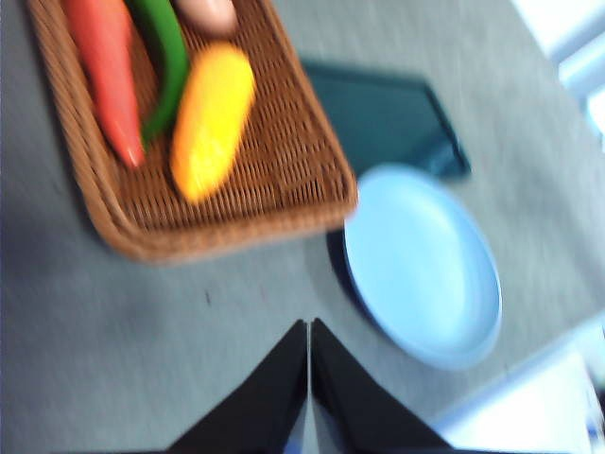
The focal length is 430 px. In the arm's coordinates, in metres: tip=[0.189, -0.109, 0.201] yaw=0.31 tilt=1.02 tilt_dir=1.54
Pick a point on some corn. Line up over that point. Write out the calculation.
Corn: pixel (210, 122)
Going straight down, the gripper lands at: (162, 425)
Error right in the picture ≈ -0.015 m, ignoring height (the point only appears right of the landing spot because of the viewpoint)
Error up in the picture ≈ 0.188 m
Picture right, in the arm's axes = (cos(yaw), sin(yaw)) = (cos(0.31), sin(0.31)) = (0.952, 0.305)
Picture up, in the arm's axes = (-sin(yaw), cos(yaw)) = (-0.305, 0.952)
Move = error right × picture right + error up × picture up = -0.015 × (0.952, 0.305) + 0.188 × (-0.305, 0.952) = (-0.072, 0.174) m
Target = tip + move = (0.189, -0.109) + (-0.072, 0.174) = (0.117, 0.065) m
Length of the move = √((-0.072)² + 0.174²) = 0.188 m
Already lined up (within 0.02 m)? 0.188 ≥ 0.02, so no
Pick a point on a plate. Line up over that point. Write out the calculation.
Plate: pixel (423, 268)
Going straight down, the gripper lands at: (162, 425)
Error right in the picture ≈ 0.237 m
Error up in the picture ≈ 0.165 m
Picture right, in the arm's axes = (cos(yaw), sin(yaw)) = (cos(0.31), sin(0.31)) = (0.952, 0.305)
Picture up, in the arm's axes = (-sin(yaw), cos(yaw)) = (-0.305, 0.952)
Move = error right × picture right + error up × picture up = 0.237 × (0.952, 0.305) + 0.165 × (-0.305, 0.952) = (0.175, 0.229) m
Target = tip + move = (0.189, -0.109) + (0.175, 0.229) = (0.364, 0.120) m
Length of the move = √(0.175² + 0.229²) = 0.288 m
Already lined up (within 0.02 m)? 0.288 ≥ 0.02, so no
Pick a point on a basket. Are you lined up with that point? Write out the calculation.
Basket: pixel (312, 165)
Going straight down, the gripper lands at: (162, 425)
Error right in the picture ≈ 0.076 m
Error up in the picture ≈ 0.197 m
Picture right, in the arm's axes = (cos(yaw), sin(yaw)) = (cos(0.31), sin(0.31)) = (0.952, 0.305)
Picture up, in the arm's axes = (-sin(yaw), cos(yaw)) = (-0.305, 0.952)
Move = error right × picture right + error up × picture up = 0.076 × (0.952, 0.305) + 0.197 × (-0.305, 0.952) = (0.012, 0.211) m
Target = tip + move = (0.189, -0.109) + (0.012, 0.211) = (0.201, 0.102) m
Length of the move = √(0.012² + 0.211²) = 0.211 m
Lined up (within 0.02 m)? 0.211 ≥ 0.02, so no
